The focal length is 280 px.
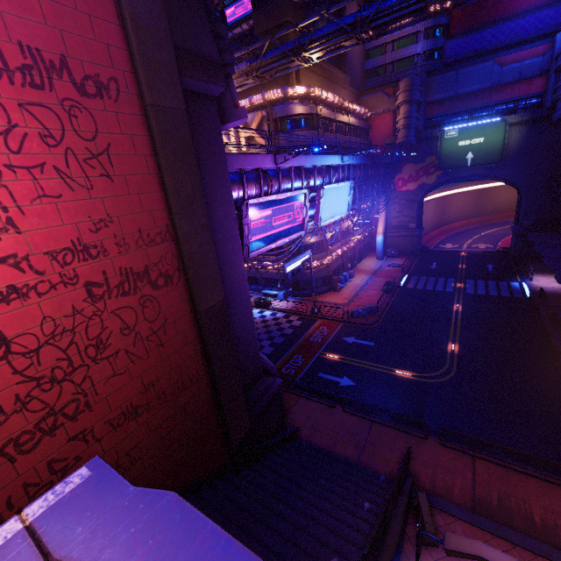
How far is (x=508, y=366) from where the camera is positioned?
20.1 meters

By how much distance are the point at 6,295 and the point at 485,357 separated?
88.4ft

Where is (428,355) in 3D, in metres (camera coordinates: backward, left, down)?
(-22.42, -11.81, 5.99)

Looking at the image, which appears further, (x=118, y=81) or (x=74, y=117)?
(x=118, y=81)

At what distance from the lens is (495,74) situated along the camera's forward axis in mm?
36250

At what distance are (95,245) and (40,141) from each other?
2379 mm

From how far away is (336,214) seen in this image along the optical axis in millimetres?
24922

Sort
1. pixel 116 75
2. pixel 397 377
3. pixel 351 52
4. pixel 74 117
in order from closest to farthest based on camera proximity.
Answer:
pixel 74 117, pixel 116 75, pixel 397 377, pixel 351 52

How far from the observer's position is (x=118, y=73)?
7.14 meters

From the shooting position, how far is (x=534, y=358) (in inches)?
813

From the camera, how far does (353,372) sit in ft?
70.7

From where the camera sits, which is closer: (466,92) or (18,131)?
(18,131)

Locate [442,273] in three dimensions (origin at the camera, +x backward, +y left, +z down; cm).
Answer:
(-3869, -2231, -103)

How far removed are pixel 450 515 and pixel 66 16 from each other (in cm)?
2062

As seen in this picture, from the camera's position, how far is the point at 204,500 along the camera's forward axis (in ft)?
33.0

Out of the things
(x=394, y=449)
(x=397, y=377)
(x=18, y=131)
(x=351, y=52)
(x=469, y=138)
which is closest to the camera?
(x=18, y=131)

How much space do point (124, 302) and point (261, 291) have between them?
3027 cm

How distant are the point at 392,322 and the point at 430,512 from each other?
17529 mm

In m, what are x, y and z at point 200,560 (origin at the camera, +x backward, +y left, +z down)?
(-2.60, 0.74, 2.59)

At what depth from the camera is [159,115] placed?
7801mm

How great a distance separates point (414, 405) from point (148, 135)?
19908 mm

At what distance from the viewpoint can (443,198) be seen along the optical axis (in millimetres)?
58375

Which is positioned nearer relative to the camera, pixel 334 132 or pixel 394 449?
pixel 394 449
